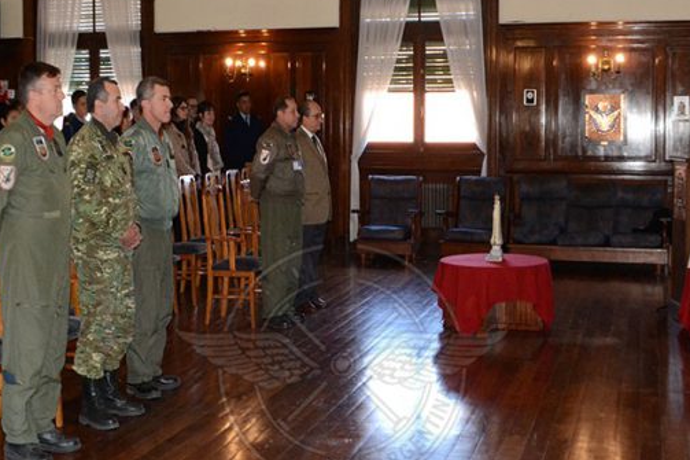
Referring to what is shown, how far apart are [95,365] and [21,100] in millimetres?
1334

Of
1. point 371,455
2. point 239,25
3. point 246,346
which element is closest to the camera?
point 371,455

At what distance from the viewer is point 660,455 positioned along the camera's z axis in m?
4.53

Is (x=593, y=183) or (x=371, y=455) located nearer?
(x=371, y=455)

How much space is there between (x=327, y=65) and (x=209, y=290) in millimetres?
5134

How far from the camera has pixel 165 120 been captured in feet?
17.3

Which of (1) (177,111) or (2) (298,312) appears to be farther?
(1) (177,111)

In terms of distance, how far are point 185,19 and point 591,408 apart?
27.5 ft

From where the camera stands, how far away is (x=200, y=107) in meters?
11.3

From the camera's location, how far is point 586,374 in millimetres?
6013

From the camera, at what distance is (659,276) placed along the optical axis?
9.76 m

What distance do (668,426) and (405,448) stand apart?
1.38 m

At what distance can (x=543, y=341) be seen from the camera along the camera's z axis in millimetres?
6911

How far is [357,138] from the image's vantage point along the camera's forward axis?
459 inches

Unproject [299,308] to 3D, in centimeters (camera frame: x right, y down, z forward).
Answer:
(-36, 61, 784)

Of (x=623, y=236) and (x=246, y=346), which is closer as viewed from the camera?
(x=246, y=346)

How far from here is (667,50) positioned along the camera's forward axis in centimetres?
1076

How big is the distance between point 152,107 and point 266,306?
2.44 metres

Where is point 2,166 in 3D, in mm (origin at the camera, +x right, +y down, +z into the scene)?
(-1438, -265, 4129)

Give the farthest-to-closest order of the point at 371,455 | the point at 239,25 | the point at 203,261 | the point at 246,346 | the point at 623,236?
the point at 239,25
the point at 623,236
the point at 203,261
the point at 246,346
the point at 371,455

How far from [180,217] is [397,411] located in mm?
3656

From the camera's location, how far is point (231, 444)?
4.69m

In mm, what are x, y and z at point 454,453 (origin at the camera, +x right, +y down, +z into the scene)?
(500, 1016, 4556)
